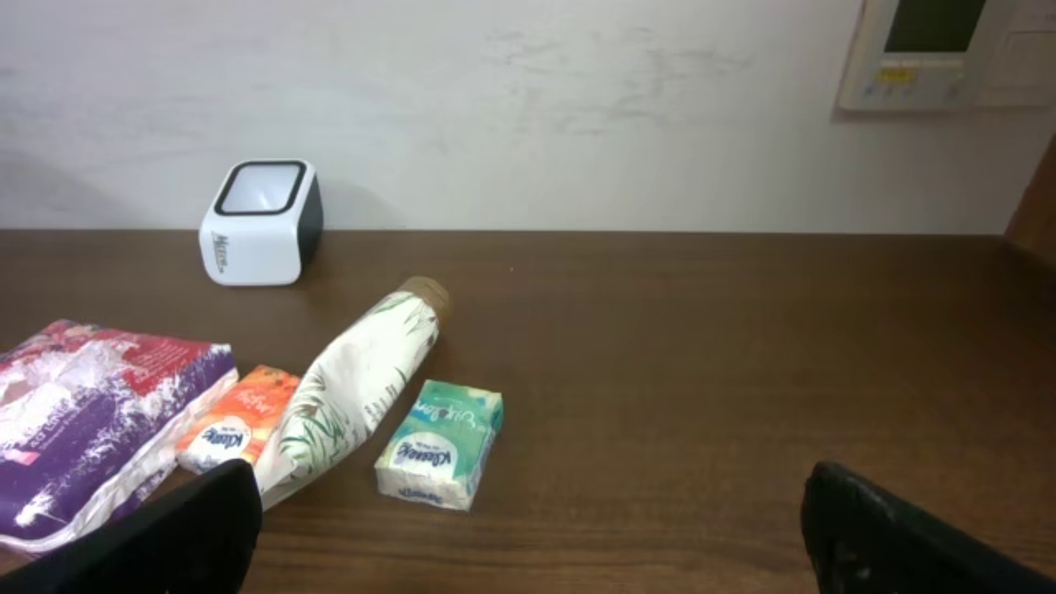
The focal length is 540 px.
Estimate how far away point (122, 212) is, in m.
0.624
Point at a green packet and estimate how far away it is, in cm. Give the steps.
Pixel: (434, 456)
Edge pixels: (417, 501), (459, 386)
Size in pixels = √((459 - 417)² + (501 - 386)²) = 122 px
True size ≈ 7.1 cm
Depth = focal length × true size / size in pixels = 540 × 7.1 / 122 = 31.4 cm
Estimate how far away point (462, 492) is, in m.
0.281
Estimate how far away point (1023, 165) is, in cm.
59.0
